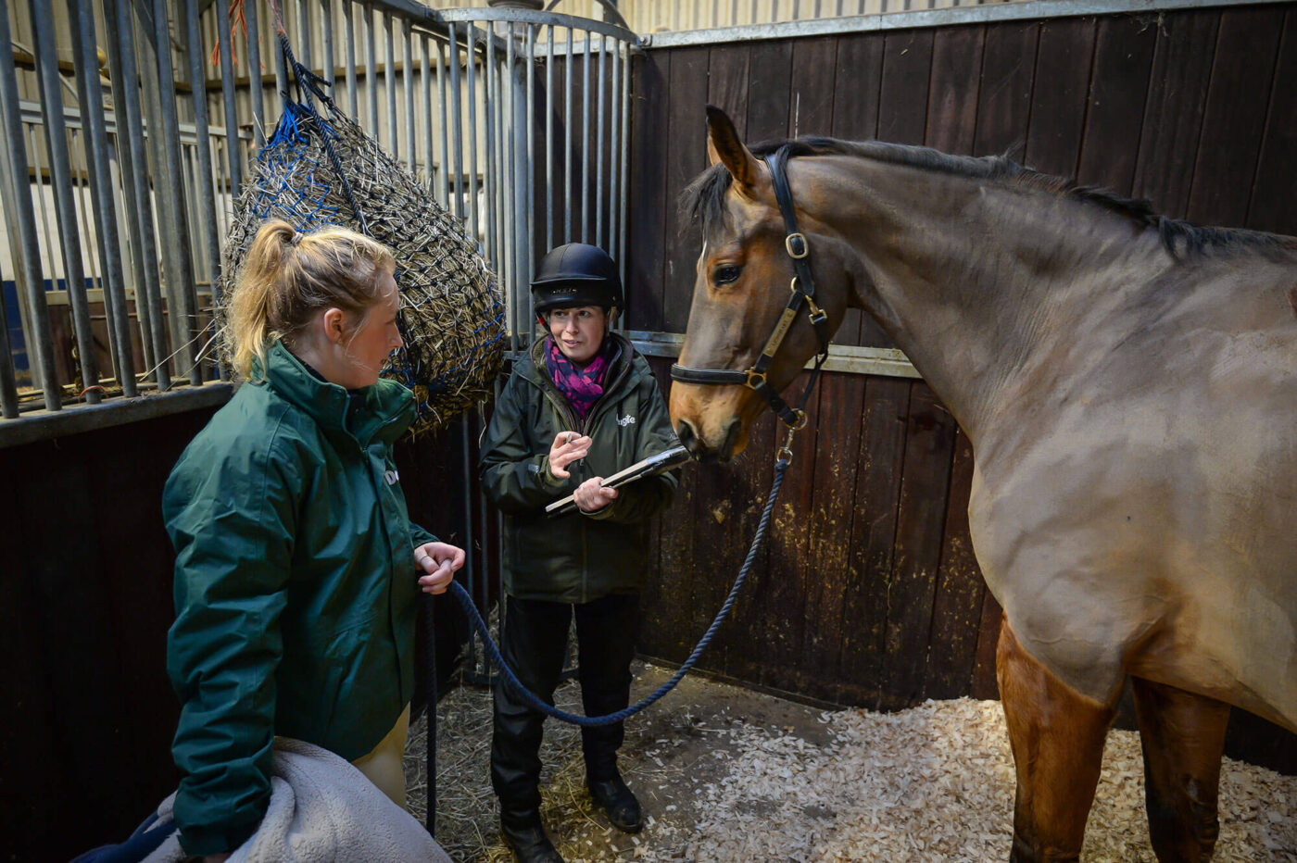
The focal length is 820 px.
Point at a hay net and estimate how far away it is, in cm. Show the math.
Location: (399, 224)
Edge pixels: (283, 45), (489, 395)
Span in the image = sqrt((489 - 283)^2 + (395 - 45)^2) = 406 px
Physical span ≈ 95.2 cm
Distance = focal length * physical span / span in the image = 820 * 95.2 / 406 = 192.3 cm
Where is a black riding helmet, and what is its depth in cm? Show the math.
Location: (576, 279)
Edge pixels: (532, 281), (620, 278)
Span in the image = sqrt((620 - 532)^2 + (281 - 278)^2) = 88 px
Physical span ≈ 23.6 cm
Distance = focal length * physical span / span in the image = 820 * 23.6 / 88 = 219.9 cm
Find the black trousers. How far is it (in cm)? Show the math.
Location: (542, 677)
Edge pixels: (506, 819), (605, 596)
Span in the image = sqrt((605 - 506)^2 + (819 - 596)^2) = 244 px
Physical span ≈ 68.0 cm
Distance = focal length * physical span / span in the image = 820 * 68.0 / 244 = 228.5 cm
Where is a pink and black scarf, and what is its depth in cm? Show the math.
Location: (580, 377)
Edge pixels: (550, 338), (598, 399)
Span in the image = sqrt((598 - 550)^2 + (399 - 338)^2) = 78 px
Physical span ≈ 21.1 cm
Distance = focal length * physical span / span in the image = 820 * 21.1 / 78 = 221.8 cm
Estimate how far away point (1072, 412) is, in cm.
172.0
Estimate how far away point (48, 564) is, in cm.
169.3
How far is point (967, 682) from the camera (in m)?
2.89
